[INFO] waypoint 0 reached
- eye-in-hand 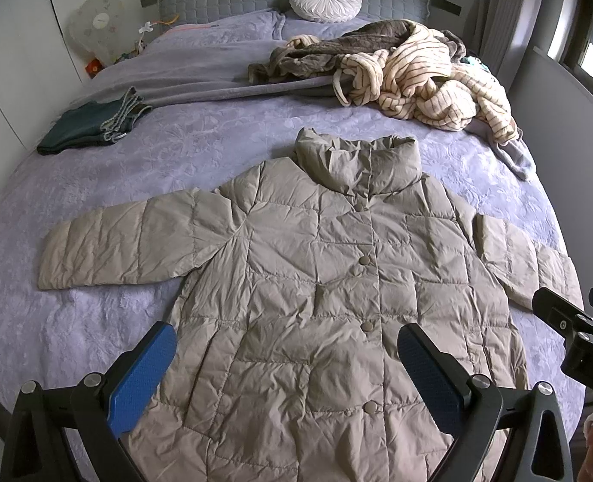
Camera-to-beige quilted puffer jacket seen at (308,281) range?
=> approx. 357mm
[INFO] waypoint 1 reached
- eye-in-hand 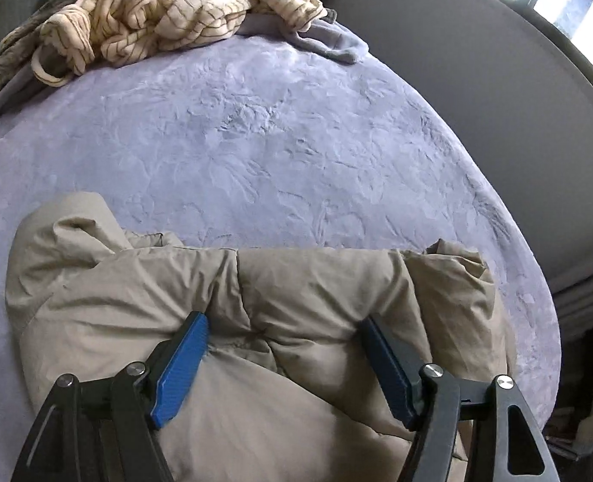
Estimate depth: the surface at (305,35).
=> approx. 394mm
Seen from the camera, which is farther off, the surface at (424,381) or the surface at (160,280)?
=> the surface at (160,280)
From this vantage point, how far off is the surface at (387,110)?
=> approx. 330mm
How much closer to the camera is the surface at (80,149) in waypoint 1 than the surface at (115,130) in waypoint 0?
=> 334mm
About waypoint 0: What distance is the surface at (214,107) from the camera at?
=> approx. 617mm
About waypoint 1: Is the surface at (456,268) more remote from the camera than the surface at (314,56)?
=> no
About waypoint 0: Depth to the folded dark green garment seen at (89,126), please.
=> approx. 536mm
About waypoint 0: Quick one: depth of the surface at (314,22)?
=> approx. 982mm
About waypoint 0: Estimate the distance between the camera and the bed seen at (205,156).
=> approx. 508mm
